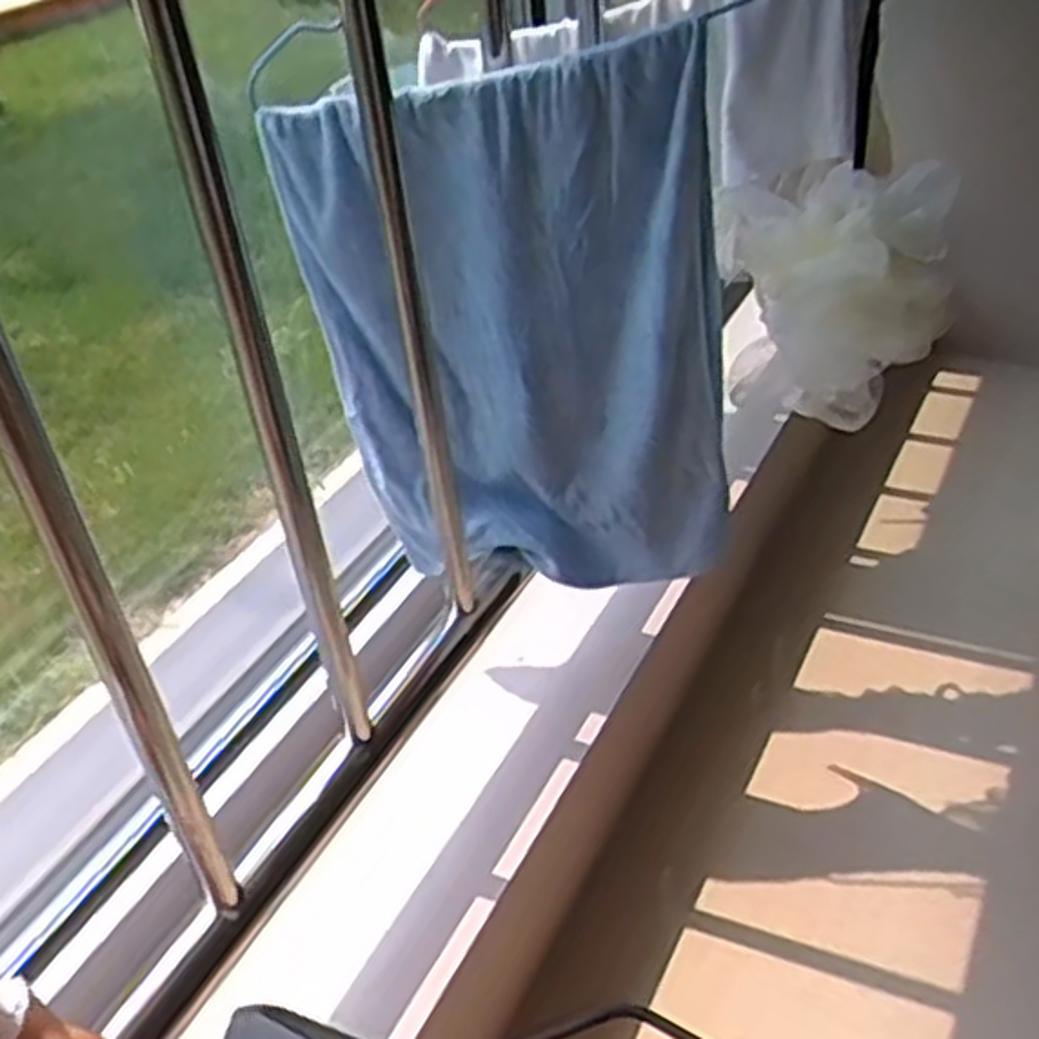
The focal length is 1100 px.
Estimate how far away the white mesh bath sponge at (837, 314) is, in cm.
73.4
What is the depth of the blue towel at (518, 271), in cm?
74.2
